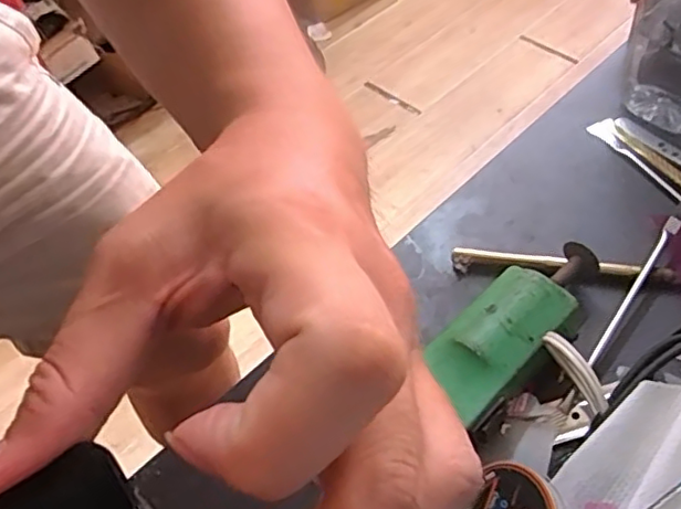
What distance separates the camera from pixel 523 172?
38.6 cm

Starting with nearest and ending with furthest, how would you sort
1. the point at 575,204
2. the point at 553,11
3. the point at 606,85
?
the point at 575,204 < the point at 606,85 < the point at 553,11

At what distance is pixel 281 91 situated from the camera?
0.795ft

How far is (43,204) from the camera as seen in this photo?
1.715ft

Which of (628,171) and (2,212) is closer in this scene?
(628,171)

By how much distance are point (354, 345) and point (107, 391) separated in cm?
8.2

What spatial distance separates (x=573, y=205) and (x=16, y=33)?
405 mm

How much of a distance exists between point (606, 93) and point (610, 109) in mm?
12

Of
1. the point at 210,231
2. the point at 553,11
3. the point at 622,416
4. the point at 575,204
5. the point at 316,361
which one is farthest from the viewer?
the point at 553,11

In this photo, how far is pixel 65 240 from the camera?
1.816 feet

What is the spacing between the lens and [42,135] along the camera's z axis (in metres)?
0.516

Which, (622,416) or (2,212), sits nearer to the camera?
(622,416)

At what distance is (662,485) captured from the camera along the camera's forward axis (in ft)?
0.738

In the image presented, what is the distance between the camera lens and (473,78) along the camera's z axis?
1.690m

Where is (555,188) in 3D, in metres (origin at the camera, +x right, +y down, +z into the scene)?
(0.123, -0.038, 0.367)

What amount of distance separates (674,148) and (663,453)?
20.9cm

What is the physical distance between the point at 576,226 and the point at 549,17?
1.702 m

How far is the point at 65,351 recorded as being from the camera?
174 millimetres

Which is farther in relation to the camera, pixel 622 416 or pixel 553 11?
pixel 553 11

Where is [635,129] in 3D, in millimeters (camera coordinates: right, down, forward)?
(182, -77, 391)

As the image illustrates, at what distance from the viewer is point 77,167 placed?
21.31 inches

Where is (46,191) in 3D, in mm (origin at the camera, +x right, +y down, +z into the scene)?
(-208, -45, 521)

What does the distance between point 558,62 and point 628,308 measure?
149.3 cm
